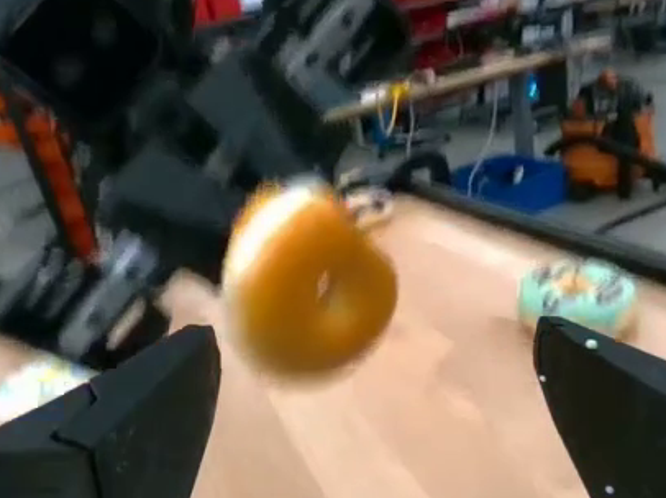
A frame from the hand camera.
Q1. If the hand keeps moving straight where it points, how far until the fingertips are level with the orange donut at (x=310, y=276)? Roughly is fine.
A1. That'd be 5 mm.

Q2. Determine if the orange donut at (x=310, y=276) is positioned left of the end effector.
A2. yes

Q3. Would a 400 mm advance of the TCP along its approach vector fall short of the teal-iced sprinkled donut at (x=576, y=290)?
A3. no

Q4. Should the arm shift up or down, in the image from its camera, to be aimed at the orange donut at (x=310, y=276)?
A4. Up from the camera's view.

Q5. how much do we shift the wrist sideways to center the fingers on the teal-iced sprinkled donut at (x=576, y=290)
Roughly is fine.
A5. About 156 mm right, I think.

